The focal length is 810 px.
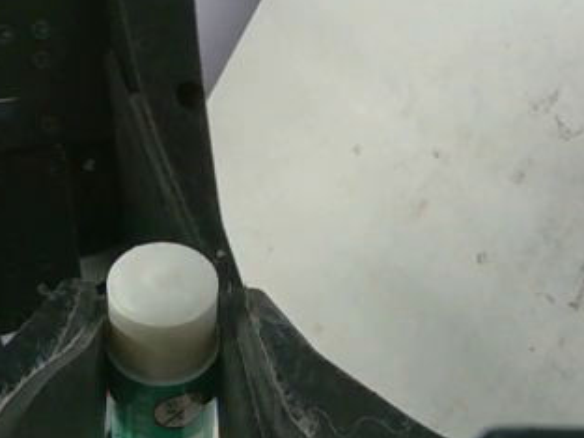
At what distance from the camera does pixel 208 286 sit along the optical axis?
12.5 centimetres

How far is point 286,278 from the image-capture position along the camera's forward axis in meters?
0.566

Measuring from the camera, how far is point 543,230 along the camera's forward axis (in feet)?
1.372

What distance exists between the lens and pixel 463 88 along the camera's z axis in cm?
49.0

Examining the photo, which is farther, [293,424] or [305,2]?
[305,2]

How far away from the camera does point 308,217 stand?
0.567 m

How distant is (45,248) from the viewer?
20.8cm

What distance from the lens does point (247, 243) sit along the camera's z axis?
0.618 m

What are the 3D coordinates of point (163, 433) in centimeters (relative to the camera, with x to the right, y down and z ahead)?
(-2.2, 3.6, 13.6)

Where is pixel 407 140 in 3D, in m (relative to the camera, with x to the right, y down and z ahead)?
(0.069, -0.049, 0.514)

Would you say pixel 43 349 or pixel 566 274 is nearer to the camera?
pixel 43 349

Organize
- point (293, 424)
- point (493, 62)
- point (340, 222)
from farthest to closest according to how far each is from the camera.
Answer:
point (340, 222), point (493, 62), point (293, 424)

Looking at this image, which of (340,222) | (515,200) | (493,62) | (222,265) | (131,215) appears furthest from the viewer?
(340,222)

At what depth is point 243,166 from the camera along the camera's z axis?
2.148ft

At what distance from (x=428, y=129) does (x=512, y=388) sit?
0.169 meters

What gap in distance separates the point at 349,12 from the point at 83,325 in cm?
52.2

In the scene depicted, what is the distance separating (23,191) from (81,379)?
11.2cm

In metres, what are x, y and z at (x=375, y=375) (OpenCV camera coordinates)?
(0.046, 0.089, 0.475)

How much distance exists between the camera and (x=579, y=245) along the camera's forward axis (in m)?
0.401

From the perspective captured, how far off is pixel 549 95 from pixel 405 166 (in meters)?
0.099

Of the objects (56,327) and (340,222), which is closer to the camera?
(56,327)

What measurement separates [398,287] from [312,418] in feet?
1.320

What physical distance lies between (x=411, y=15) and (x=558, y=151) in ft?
0.551
